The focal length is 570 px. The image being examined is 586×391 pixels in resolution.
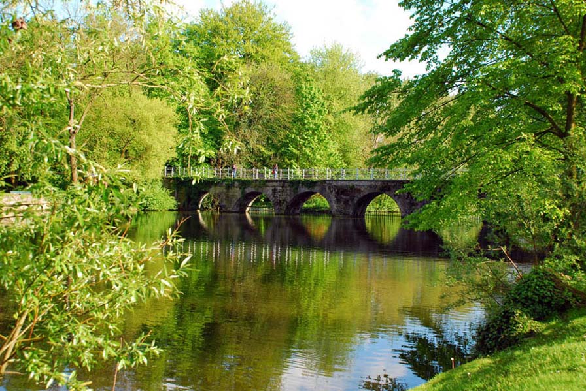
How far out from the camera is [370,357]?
11.0 m

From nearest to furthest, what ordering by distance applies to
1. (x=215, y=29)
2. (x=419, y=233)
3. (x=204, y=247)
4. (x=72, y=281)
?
(x=72, y=281) → (x=204, y=247) → (x=419, y=233) → (x=215, y=29)

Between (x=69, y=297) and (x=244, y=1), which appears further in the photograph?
(x=244, y=1)

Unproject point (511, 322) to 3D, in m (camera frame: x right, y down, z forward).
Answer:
(3.86, 2.25, 10.14)

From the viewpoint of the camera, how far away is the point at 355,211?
47.8 meters

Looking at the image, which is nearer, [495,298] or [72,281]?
[72,281]

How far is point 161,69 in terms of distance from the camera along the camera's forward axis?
6.38 m

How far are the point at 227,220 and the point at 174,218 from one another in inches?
157

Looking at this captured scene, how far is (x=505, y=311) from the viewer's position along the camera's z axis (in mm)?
10609

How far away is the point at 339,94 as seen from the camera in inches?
2253

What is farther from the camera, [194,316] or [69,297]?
[194,316]

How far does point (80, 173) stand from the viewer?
16.8 feet

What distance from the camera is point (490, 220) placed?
11.9 meters

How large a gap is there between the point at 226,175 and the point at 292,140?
281 inches

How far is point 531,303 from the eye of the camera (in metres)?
10.8

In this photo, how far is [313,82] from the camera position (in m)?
52.4

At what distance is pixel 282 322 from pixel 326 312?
148 centimetres

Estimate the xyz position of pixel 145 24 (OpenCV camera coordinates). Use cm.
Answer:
(-169, -196, 655)

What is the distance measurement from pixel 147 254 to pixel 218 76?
45125 millimetres

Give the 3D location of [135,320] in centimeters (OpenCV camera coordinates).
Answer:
(-357, 282, 1293)

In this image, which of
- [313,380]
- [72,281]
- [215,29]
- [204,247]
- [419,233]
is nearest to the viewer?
[72,281]

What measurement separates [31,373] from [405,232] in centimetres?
3365

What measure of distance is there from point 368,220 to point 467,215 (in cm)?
3288
